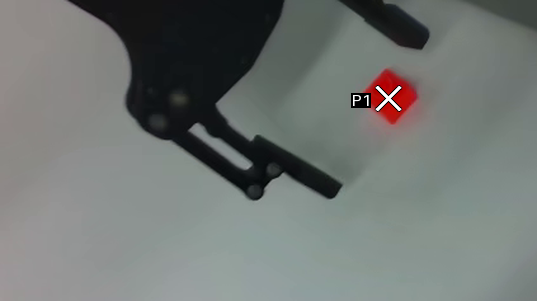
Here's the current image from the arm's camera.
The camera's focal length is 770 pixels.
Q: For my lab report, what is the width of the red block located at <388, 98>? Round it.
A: 0.02 metres
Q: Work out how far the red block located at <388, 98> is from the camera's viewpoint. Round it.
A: 0.31 metres
